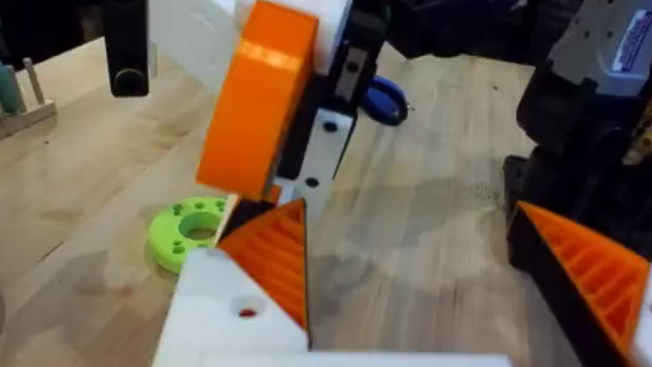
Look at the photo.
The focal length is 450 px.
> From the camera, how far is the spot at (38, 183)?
about 0.448 m
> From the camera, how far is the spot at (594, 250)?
about 0.142 m
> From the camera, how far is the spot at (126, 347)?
about 0.309 m
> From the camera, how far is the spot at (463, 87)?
about 0.774 m
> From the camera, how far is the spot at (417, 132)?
about 0.623 m
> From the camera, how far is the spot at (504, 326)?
about 0.365 m
